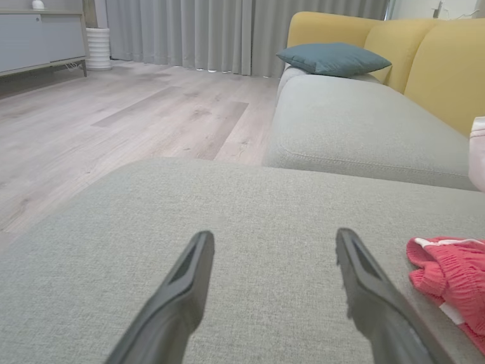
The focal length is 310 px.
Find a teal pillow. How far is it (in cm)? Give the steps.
Pixel: (336, 60)
Opposite edges: (277, 53), (390, 64)
Size in the image = sqrt((390 - 277)**2 + (64 - 53)**2) = 114 px
True size ~ 64.8 cm
Distance from the camera = focal length * true size / size in the image = 310 * 64.8 / 114 = 176.2 cm
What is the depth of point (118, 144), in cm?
146.5
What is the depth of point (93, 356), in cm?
20.5
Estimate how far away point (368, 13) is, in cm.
322.9
